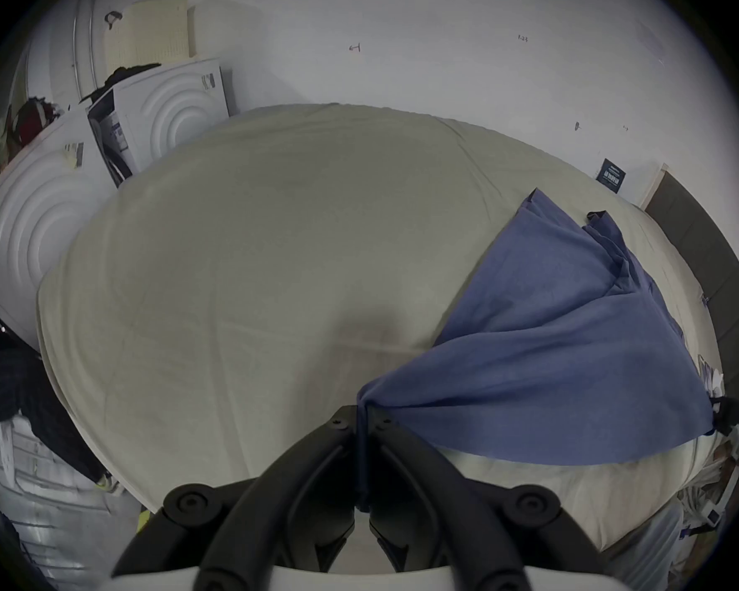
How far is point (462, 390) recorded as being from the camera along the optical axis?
0.13 metres

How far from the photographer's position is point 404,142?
0.42 meters

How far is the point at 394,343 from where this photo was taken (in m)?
0.17

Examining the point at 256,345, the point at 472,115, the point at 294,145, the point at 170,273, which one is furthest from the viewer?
the point at 472,115

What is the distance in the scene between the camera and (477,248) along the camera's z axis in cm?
23.3

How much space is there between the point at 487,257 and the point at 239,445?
0.26 meters

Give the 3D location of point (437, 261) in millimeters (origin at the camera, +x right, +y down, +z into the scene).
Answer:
(64, -33, 217)

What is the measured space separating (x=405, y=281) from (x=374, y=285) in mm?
27

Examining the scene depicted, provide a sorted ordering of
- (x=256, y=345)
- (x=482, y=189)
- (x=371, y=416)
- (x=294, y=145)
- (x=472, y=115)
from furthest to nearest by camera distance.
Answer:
(x=472, y=115)
(x=294, y=145)
(x=482, y=189)
(x=256, y=345)
(x=371, y=416)

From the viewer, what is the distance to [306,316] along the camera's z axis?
17.7 centimetres

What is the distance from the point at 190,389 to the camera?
134mm

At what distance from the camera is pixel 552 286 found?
0.634 feet

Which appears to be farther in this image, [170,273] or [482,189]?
[482,189]

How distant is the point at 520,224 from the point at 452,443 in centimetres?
26.5

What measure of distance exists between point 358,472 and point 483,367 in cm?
9.7

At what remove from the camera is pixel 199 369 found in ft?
0.47

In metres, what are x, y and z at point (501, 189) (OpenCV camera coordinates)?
(0.216, -0.176, 0.327)

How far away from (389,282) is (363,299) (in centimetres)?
2.8

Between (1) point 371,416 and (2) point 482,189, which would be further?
(2) point 482,189

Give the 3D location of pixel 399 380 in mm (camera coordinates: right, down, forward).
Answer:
(16, 46, 121)

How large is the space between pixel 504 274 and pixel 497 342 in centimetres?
9.1

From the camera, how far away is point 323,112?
612 mm
